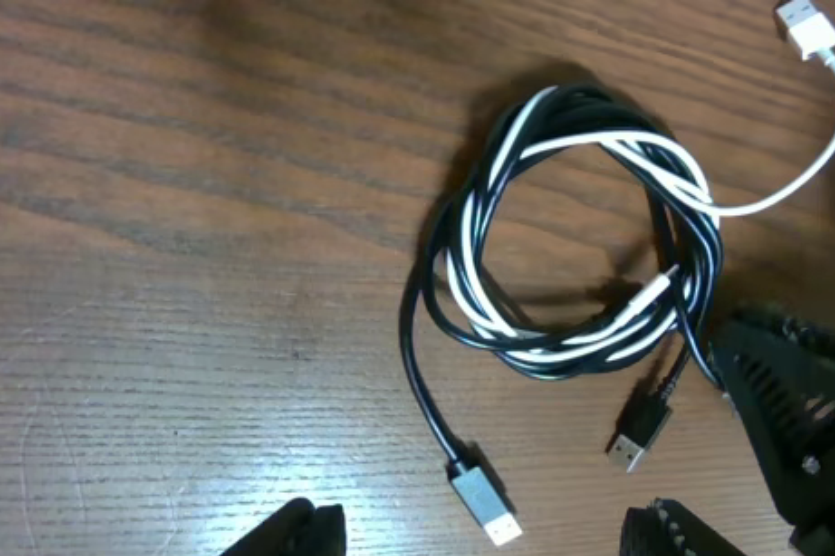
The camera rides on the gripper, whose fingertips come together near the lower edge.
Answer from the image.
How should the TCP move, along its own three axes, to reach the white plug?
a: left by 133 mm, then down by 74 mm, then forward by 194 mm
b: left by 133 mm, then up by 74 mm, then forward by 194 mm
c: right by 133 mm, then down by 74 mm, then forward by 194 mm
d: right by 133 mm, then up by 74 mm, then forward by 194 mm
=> d: right by 133 mm, then up by 74 mm, then forward by 194 mm
